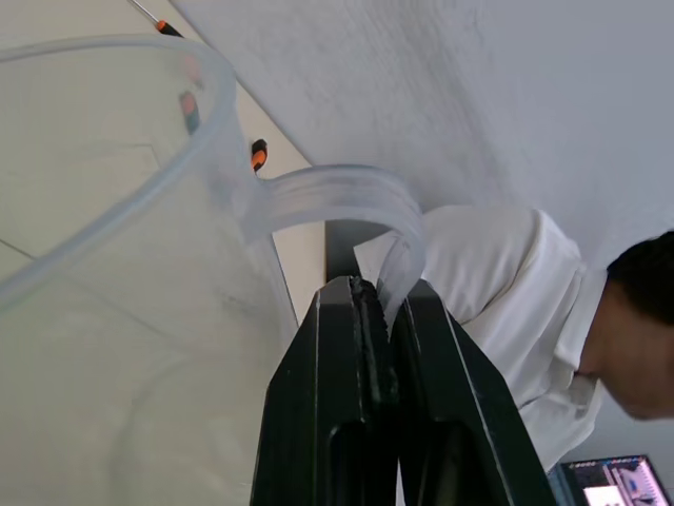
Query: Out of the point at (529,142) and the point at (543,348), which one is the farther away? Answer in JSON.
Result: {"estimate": "point at (529,142)"}
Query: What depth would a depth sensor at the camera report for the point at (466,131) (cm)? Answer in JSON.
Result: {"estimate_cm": 64.5}
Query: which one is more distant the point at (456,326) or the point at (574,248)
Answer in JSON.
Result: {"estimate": "point at (574,248)"}
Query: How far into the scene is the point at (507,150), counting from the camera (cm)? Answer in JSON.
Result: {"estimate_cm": 67.8}
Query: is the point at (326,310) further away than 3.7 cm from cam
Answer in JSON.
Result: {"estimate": true}
